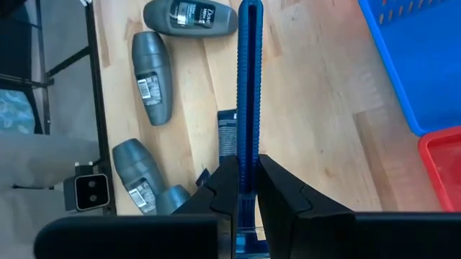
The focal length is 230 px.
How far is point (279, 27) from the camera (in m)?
0.250
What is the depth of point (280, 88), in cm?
24.4
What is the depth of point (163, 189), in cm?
27.4
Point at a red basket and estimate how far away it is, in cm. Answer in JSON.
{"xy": [445, 158], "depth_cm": 17.9}
